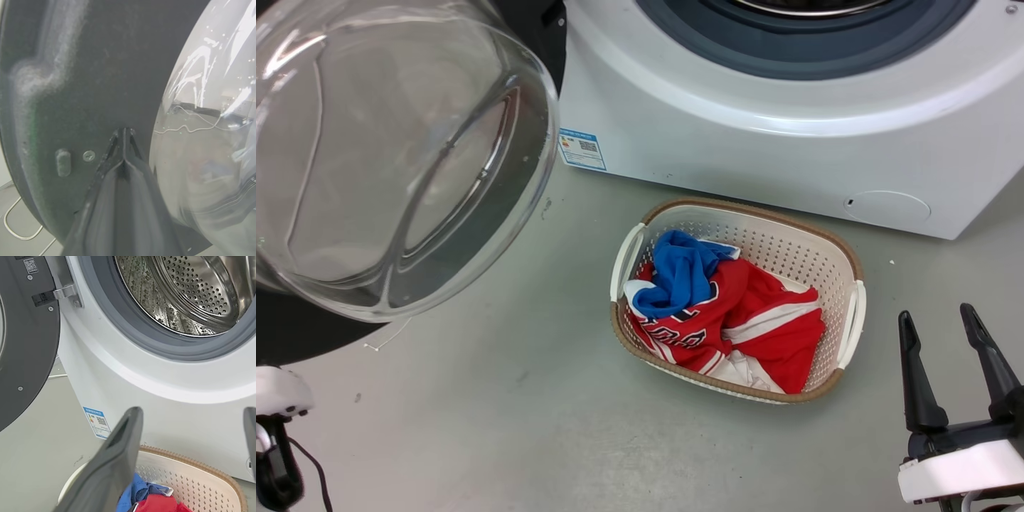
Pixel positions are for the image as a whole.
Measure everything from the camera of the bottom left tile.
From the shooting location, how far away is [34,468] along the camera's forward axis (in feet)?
2.59

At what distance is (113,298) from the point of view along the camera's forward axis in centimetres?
50.4

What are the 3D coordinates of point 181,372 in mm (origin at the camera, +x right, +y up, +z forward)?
(98, 22, 473)

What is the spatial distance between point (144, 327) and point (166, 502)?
13.27 inches

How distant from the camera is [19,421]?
1.02 meters

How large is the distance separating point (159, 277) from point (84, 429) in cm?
53.6

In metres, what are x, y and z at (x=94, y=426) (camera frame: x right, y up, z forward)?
(-0.090, -0.119, 0.744)

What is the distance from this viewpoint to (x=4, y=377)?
499 mm

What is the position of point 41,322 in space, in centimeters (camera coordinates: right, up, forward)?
(-14.6, 10.7, 49.8)

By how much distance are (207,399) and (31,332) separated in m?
0.33

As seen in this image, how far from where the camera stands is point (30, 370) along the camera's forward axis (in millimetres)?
518

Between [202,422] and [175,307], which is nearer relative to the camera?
[202,422]

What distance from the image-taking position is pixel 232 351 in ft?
1.29

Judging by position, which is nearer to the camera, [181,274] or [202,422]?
[202,422]

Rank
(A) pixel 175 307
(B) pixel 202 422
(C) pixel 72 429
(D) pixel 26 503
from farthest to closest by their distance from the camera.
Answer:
(C) pixel 72 429
(A) pixel 175 307
(D) pixel 26 503
(B) pixel 202 422

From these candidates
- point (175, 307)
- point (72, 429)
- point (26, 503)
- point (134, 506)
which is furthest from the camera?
point (72, 429)

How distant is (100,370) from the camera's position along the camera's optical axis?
1.910ft

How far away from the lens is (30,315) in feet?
1.59

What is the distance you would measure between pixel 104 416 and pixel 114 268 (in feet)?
1.14

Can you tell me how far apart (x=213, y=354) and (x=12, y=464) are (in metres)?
0.69

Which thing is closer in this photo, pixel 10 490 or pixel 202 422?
pixel 202 422

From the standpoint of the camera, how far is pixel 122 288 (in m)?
0.53

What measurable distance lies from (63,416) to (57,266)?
59.0 cm
